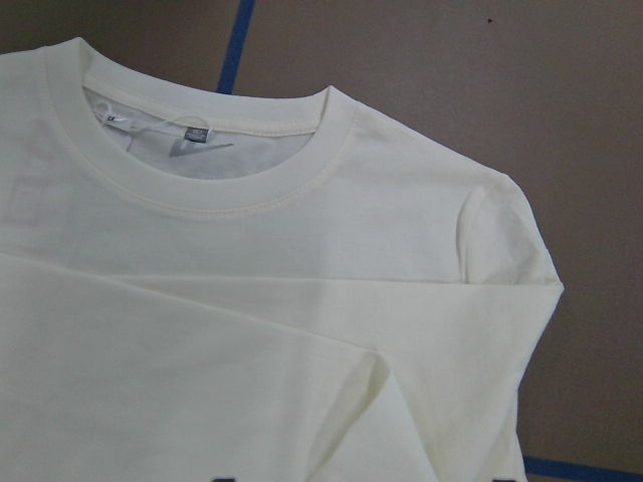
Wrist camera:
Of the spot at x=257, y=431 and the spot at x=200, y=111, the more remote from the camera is the spot at x=200, y=111.
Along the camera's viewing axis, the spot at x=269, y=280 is 28.4 centimetres out.
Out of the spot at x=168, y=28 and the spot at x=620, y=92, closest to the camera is the spot at x=168, y=28.
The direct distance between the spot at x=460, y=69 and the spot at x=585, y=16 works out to 13.7 centimetres.
